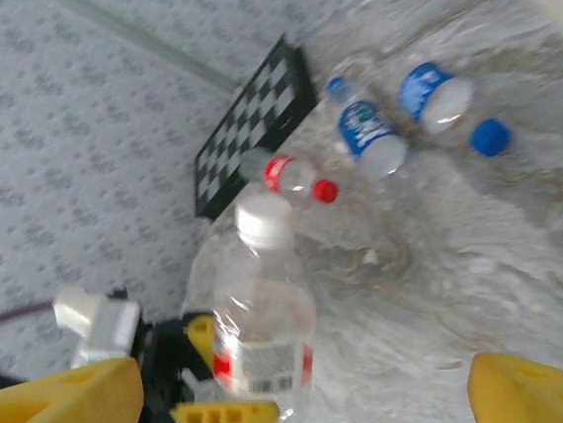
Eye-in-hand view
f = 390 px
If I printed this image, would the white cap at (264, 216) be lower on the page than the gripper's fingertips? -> no
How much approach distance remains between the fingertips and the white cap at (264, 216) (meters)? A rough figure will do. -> 0.11
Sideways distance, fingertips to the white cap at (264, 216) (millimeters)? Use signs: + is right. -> -20
